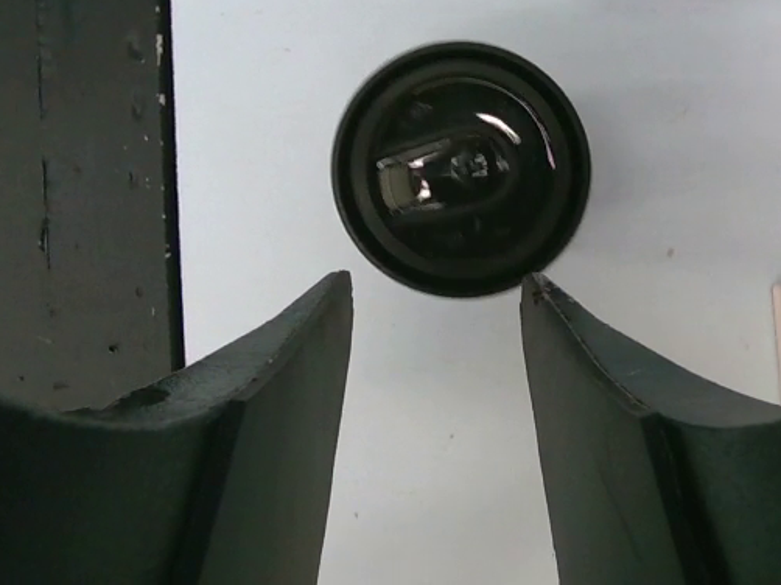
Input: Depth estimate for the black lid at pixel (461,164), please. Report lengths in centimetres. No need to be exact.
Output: 20 cm
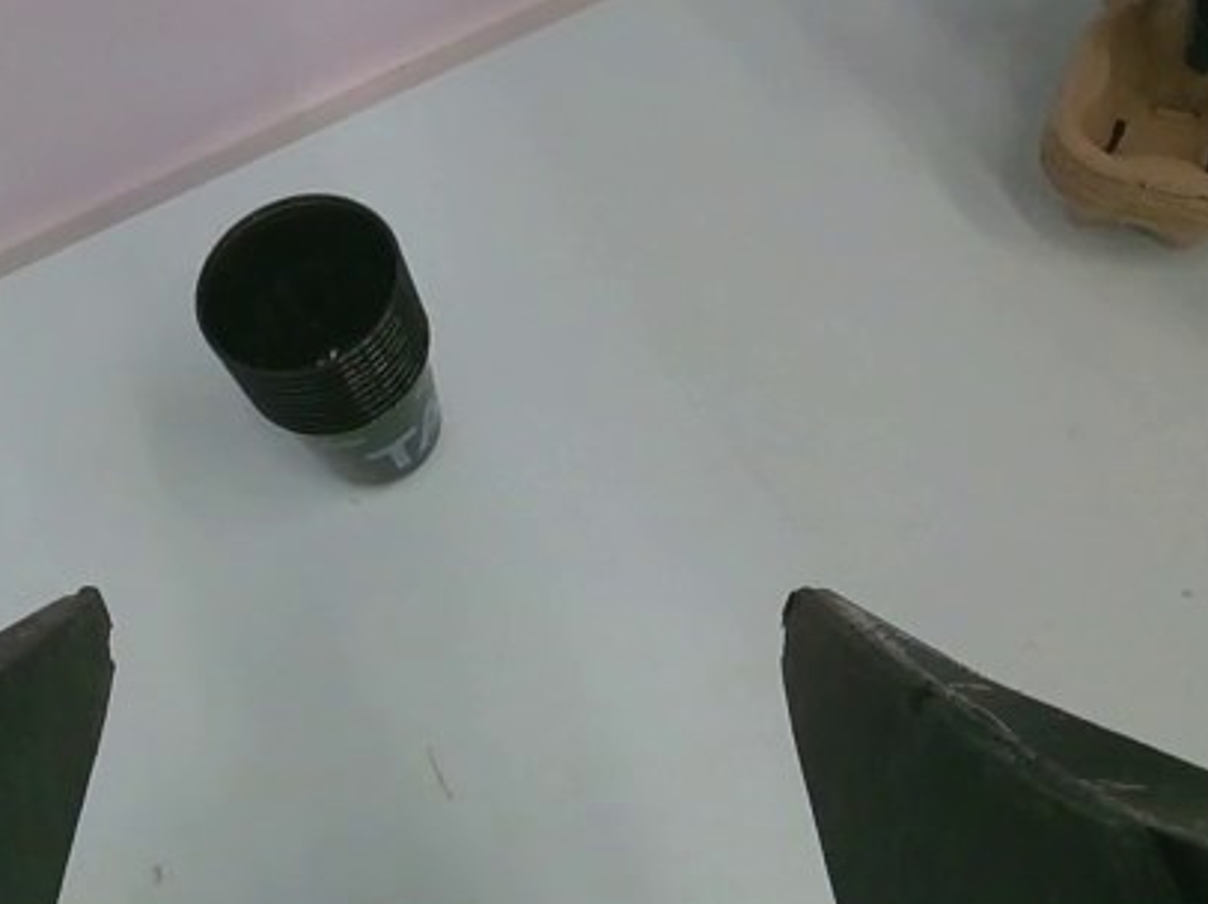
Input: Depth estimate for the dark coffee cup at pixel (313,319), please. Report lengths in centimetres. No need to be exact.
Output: 54 cm
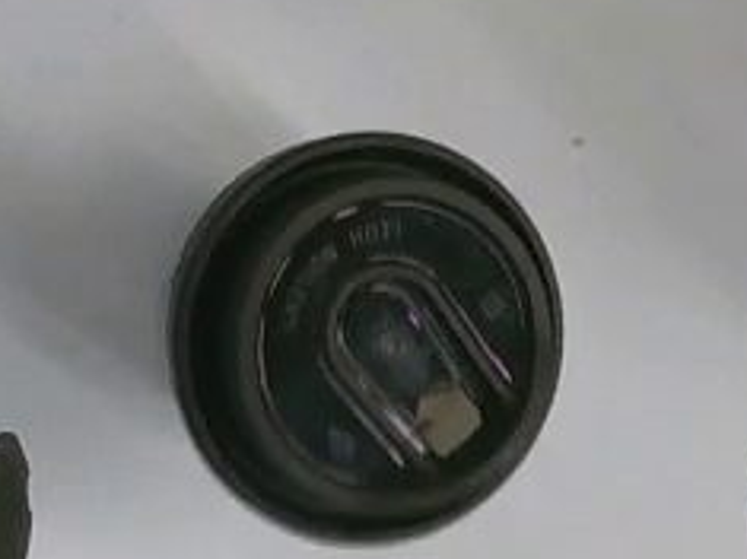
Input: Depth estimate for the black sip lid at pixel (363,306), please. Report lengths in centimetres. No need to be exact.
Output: 26 cm
